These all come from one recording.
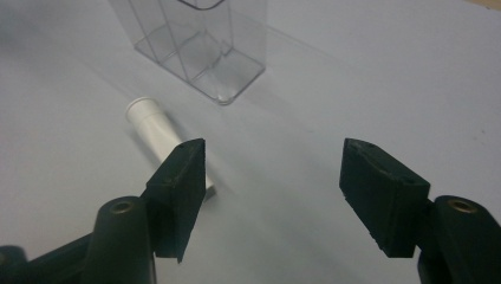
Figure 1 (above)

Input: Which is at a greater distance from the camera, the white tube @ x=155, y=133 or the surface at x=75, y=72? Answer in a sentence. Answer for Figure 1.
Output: For the white tube @ x=155, y=133 versus the surface at x=75, y=72, the deeper object is the surface at x=75, y=72.
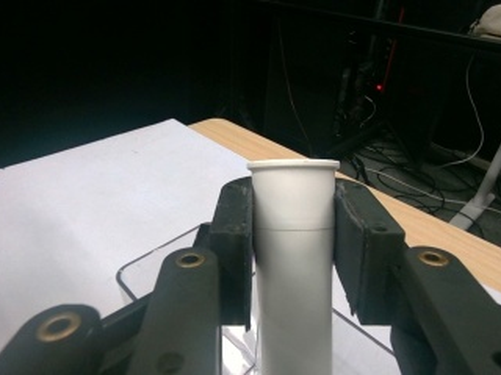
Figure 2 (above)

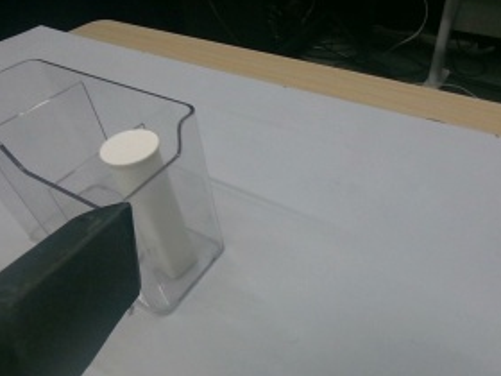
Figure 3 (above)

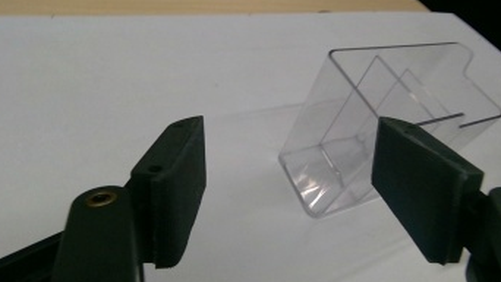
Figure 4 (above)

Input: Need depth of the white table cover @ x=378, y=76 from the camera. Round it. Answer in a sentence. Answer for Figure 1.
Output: The white table cover @ x=378, y=76 has a depth from the camera of 0.22 metres.
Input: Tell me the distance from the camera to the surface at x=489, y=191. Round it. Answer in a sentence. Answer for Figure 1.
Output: The depth of the surface at x=489, y=191 is 0.17 metres.
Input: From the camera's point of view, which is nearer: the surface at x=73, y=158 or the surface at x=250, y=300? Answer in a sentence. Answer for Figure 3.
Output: Comparing the surface at x=73, y=158 with the surface at x=250, y=300, the nearer to the camera is the surface at x=250, y=300.
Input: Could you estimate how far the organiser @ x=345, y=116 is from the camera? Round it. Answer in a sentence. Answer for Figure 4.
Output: The range from the camera to the organiser @ x=345, y=116 is 0.17 metres.
